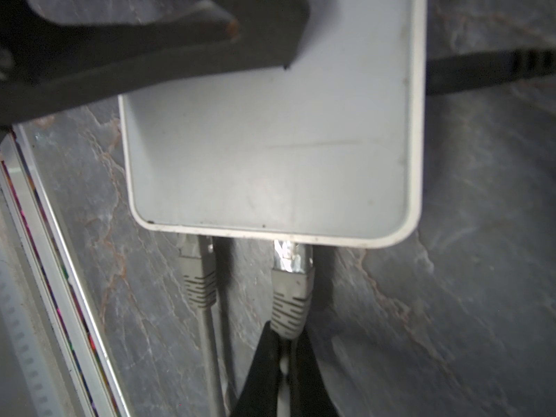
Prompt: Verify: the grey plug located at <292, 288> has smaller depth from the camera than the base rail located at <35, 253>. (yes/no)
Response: Yes

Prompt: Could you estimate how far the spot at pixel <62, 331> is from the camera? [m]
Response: 0.191 m

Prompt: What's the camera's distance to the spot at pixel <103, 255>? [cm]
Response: 14.9 cm

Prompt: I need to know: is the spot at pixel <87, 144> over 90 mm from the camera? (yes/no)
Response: Yes

